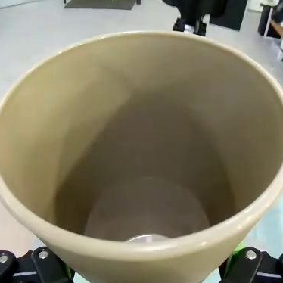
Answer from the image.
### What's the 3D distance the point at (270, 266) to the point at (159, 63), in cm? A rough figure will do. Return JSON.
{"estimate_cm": 10}

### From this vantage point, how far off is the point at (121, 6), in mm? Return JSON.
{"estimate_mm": 3168}

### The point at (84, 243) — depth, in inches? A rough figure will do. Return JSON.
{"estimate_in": 2}

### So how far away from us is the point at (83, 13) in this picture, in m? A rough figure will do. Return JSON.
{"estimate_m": 3.04}

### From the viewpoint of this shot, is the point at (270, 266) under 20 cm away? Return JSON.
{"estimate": true}

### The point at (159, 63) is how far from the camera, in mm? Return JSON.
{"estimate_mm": 115}

